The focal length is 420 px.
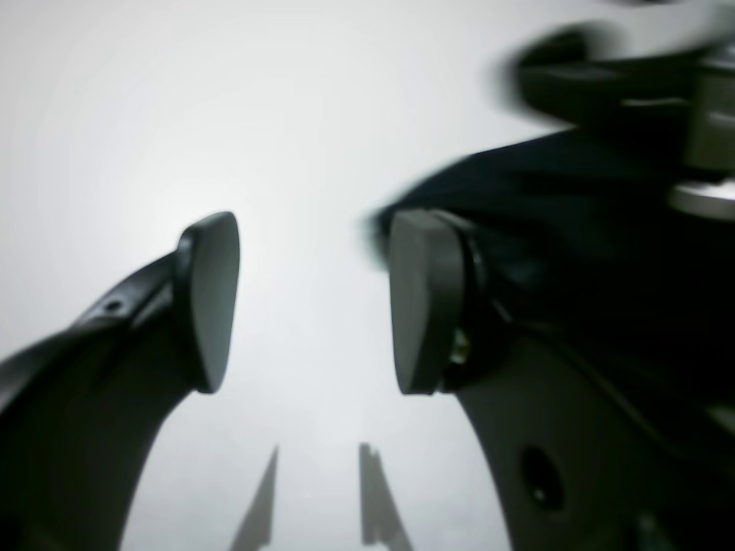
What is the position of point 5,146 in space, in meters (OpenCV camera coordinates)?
(-0.313, -0.112, 0.329)

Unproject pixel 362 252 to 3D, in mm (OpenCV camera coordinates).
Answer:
(-4, -15, 267)

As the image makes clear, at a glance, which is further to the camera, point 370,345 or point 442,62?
point 442,62

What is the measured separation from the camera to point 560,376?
0.068 metres

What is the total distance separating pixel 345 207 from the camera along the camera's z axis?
286 mm

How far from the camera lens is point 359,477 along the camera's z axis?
0.679ft

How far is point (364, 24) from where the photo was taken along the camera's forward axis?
391mm

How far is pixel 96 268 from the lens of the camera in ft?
0.872

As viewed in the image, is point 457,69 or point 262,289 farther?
point 457,69

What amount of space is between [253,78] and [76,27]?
0.782ft

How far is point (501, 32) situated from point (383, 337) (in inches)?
11.82

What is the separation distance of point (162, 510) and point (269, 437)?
6.2 cm

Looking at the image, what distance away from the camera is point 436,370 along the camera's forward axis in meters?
0.091

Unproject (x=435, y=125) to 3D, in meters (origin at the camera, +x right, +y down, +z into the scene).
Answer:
(0.050, -0.113, 0.321)

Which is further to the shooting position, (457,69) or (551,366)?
(457,69)

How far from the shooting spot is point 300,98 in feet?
1.121

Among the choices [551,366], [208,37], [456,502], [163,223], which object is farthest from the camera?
[208,37]

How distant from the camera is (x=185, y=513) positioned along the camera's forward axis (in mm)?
196

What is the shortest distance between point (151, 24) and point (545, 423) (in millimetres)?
509

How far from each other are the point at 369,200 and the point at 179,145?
0.164 meters

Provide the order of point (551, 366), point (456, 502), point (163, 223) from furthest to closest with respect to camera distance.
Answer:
point (163, 223)
point (456, 502)
point (551, 366)

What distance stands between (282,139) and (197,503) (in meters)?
0.251

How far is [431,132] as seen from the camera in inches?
12.51
